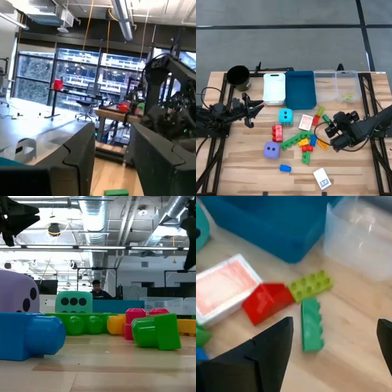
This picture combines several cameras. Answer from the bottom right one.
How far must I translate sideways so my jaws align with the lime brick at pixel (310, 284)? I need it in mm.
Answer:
25mm left, more or less.
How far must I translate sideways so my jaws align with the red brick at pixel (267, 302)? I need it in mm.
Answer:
74mm left, more or less.
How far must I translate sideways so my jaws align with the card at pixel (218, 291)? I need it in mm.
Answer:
140mm left, more or less.
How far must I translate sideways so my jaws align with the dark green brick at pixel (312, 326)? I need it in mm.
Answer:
19mm left, more or less.
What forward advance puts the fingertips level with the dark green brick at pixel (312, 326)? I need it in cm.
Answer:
That'd be 8.8cm.
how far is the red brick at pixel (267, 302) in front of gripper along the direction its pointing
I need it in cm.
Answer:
The red brick at pixel (267, 302) is 10.3cm ahead.
